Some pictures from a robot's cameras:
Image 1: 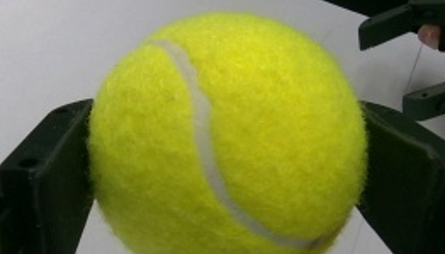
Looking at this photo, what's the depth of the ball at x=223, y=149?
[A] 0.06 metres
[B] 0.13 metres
A
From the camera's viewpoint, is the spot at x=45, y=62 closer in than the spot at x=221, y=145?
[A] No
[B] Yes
A
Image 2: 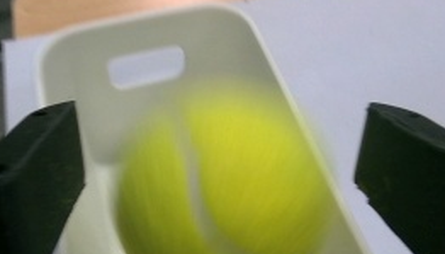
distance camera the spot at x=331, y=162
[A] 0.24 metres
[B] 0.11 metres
A
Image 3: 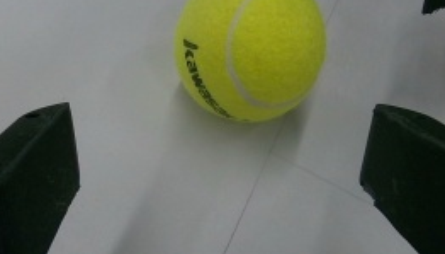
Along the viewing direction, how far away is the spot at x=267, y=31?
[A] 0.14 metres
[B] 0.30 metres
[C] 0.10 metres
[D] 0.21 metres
A
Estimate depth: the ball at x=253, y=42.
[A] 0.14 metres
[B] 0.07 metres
A
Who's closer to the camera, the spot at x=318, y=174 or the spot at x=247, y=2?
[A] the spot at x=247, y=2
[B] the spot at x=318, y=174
A
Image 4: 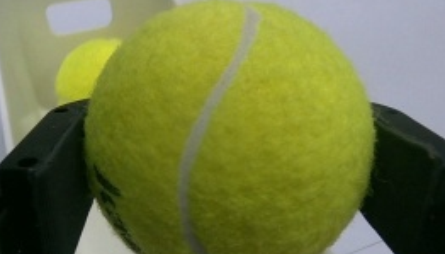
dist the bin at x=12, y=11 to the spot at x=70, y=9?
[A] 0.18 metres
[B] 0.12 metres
B
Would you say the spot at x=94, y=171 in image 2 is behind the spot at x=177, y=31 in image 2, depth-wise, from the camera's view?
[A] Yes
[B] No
A
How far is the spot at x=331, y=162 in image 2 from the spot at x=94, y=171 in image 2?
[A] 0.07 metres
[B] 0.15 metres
B
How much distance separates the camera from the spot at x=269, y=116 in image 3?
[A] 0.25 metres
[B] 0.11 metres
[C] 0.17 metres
C
